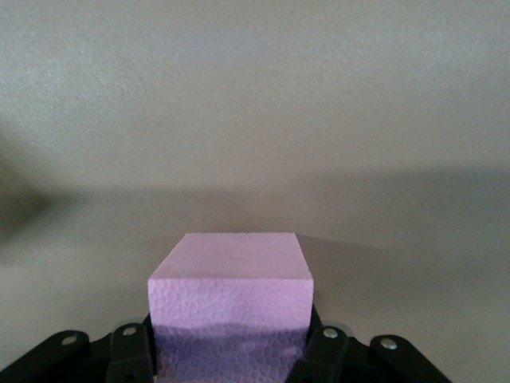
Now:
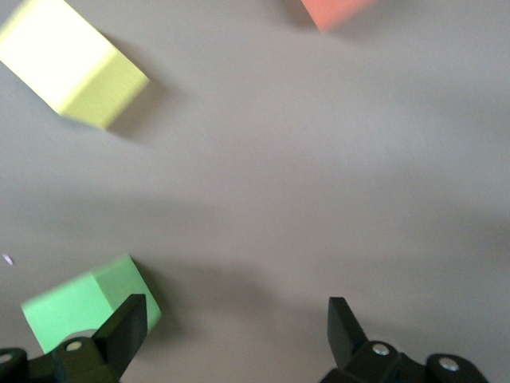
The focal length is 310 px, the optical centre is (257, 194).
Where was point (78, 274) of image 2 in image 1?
out of view
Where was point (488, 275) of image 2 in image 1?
out of view
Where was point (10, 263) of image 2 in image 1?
out of view
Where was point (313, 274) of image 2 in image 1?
[223, 41]
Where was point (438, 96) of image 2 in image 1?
out of view
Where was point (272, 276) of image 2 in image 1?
[156, 67]
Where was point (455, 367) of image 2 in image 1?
on the gripper
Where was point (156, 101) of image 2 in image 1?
out of view
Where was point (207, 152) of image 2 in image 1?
out of view
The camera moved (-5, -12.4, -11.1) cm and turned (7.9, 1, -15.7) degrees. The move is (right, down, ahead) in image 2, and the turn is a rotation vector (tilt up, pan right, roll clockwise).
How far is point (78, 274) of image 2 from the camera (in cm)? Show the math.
In image 1: out of view, so can't triangulate
Depth ≈ 27.4 cm
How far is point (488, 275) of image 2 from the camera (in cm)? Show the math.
In image 1: out of view, so can't triangulate
Depth ≈ 26.4 cm
